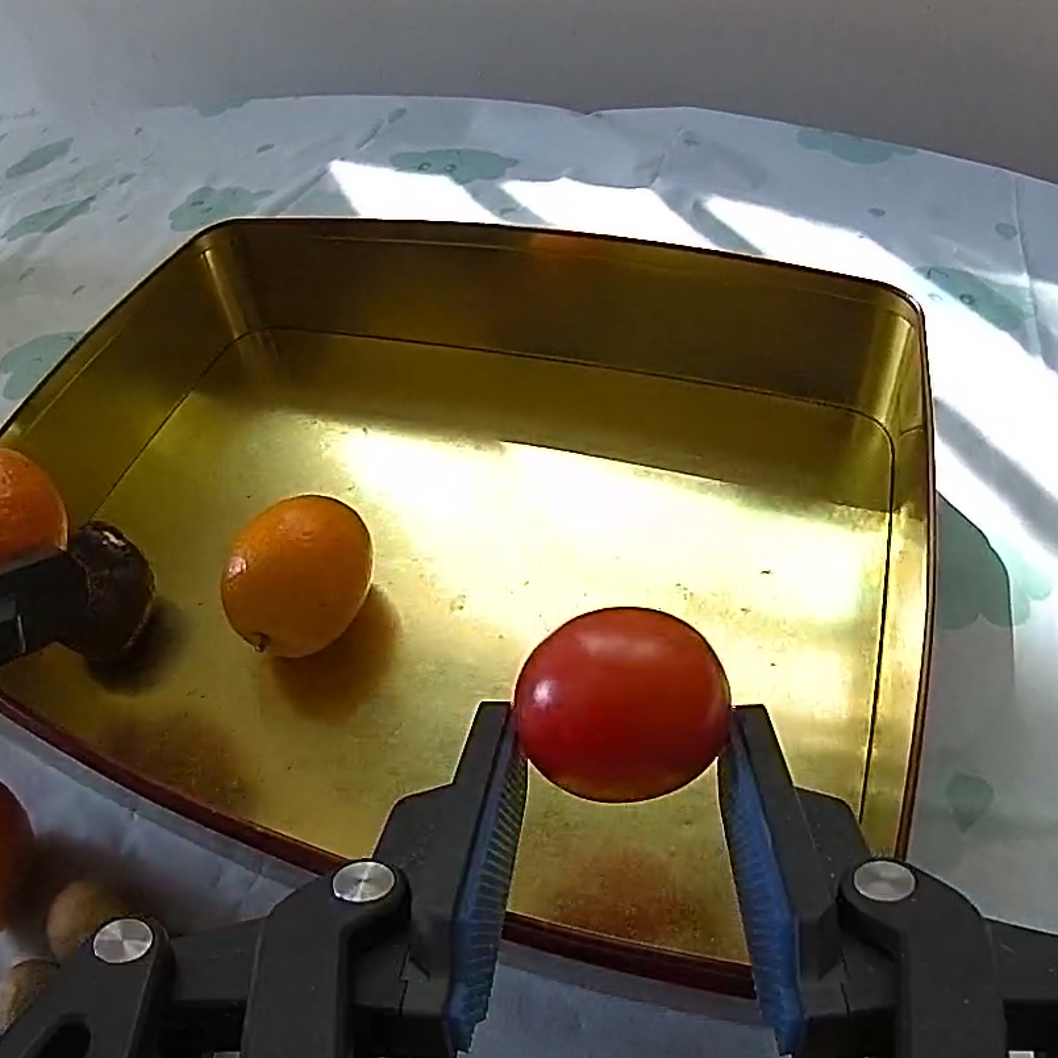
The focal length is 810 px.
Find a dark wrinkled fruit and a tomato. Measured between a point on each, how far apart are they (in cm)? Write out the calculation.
Dark wrinkled fruit: at (116, 574), depth: about 18.1 cm
Tomato: at (621, 699), depth: about 10.6 cm
Gap in the image plane: about 13.2 cm
Depth gap = 18.1 - 10.6 = 7.5 cm
Distance = sqrt(gap in the image plane^2 + depth gap^2) = sqrt(13.2^2 + 7.5^2) = 15.2 cm
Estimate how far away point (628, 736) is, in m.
0.10
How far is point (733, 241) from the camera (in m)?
0.31
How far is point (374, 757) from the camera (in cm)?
17.3
